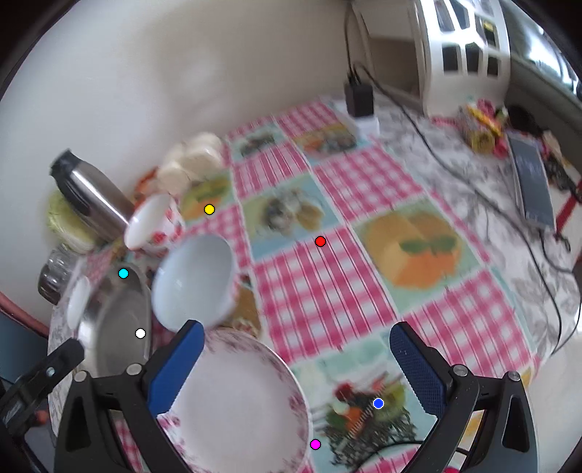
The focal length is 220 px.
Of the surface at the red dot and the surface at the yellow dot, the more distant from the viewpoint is the surface at the yellow dot.
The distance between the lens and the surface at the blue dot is 155 millimetres.
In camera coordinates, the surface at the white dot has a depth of 230 millimetres.
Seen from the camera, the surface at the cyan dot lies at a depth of 261 millimetres.
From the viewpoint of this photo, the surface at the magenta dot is 148 millimetres away.
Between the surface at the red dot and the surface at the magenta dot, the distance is 217 millimetres.
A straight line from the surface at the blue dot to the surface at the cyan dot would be 361 millimetres long.
